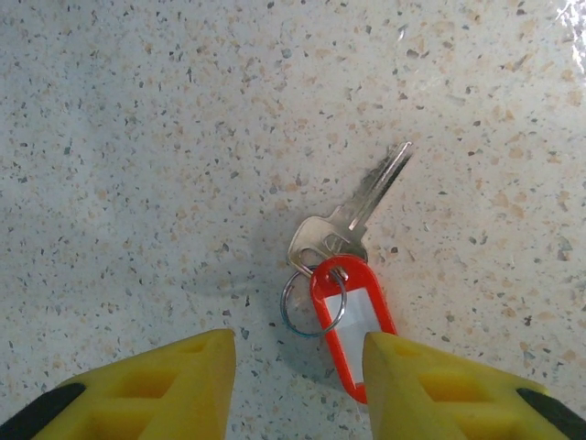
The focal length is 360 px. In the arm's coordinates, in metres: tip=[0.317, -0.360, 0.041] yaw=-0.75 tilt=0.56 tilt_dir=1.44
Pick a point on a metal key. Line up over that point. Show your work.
Metal key: at (332, 236)
Spot straight below the gripper: (324, 323)
Error right in the image ≈ 0.002 m
Error up in the image ≈ 0.028 m
Image right, in the arm's axes = (cos(yaw), sin(yaw)) = (cos(-0.75), sin(-0.75)) = (0.732, -0.682)
Image up, in the arm's axes = (-sin(yaw), cos(yaw)) = (0.682, 0.732)
Move = error right × image right + error up × image up = 0.002 × (0.732, -0.682) + 0.028 × (0.682, 0.732) = (0.021, 0.019) m
New position = tip + move = (0.317, -0.360) + (0.021, 0.019) = (0.338, -0.341) m
Length of the move = √(0.021² + 0.019²) = 0.028 m
Lined up to begin with (within 0.02 m)? 0.028 ≥ 0.02, so no
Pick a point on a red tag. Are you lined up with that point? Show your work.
Red tag: at (367, 313)
Spot straight below the gripper: (324, 323)
Error right in the image ≈ 0.014 m
Error up in the image ≈ 0.004 m
Image right, in the arm's axes = (cos(yaw), sin(yaw)) = (cos(-0.75), sin(-0.75)) = (0.732, -0.682)
Image up, in the arm's axes = (-sin(yaw), cos(yaw)) = (0.682, 0.732)
Move = error right × image right + error up × image up = 0.014 × (0.732, -0.682) + 0.004 × (0.682, 0.732) = (0.013, -0.007) m
New position = tip + move = (0.317, -0.360) + (0.013, -0.007) = (0.330, -0.367) m
Length of the move = √(0.013² + (-0.007)²) = 0.015 m
Lined up (within 0.02 m)? 0.015 < 0.02, so yes
